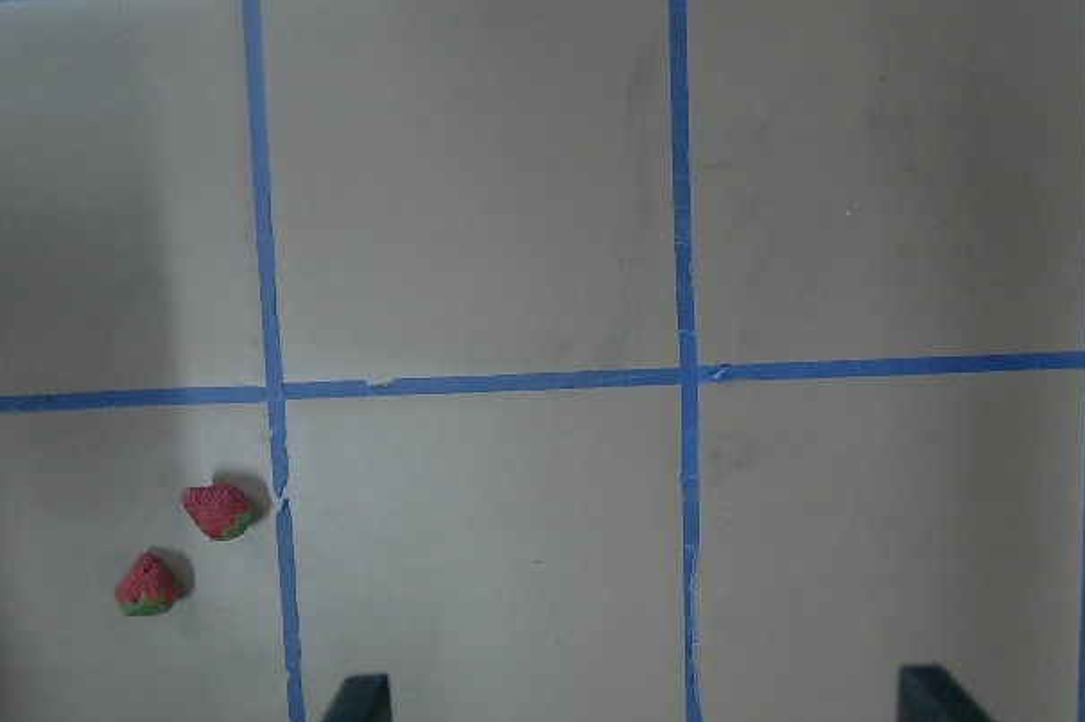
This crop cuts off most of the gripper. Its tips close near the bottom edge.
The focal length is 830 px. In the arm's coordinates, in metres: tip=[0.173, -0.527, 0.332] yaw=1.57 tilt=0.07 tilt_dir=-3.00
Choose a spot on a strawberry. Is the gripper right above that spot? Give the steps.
Strawberry: pixel (217, 507)
Going straight down, the gripper lands at: (610, 470)
Error right in the image ≈ -0.223 m
Error up in the image ≈ -0.012 m
Image right, in the arm's axes = (cos(yaw), sin(yaw)) = (cos(1.57), sin(1.57)) = (0.001, 1.000)
Image up, in the arm's axes = (-sin(yaw), cos(yaw)) = (-1.000, 0.001)
Move = error right × image right + error up × image up = -0.223 × (0.001, 1.000) + (-0.012) × (-1.000, 0.001) = (0.012, -0.223) m
New position = tip + move = (0.173, -0.527) + (0.012, -0.223) = (0.185, -0.750) m
Length of the move = √(0.012² + (-0.223)²) = 0.223 m
Lined up (within 0.02 m)? 0.223 ≥ 0.02, so no
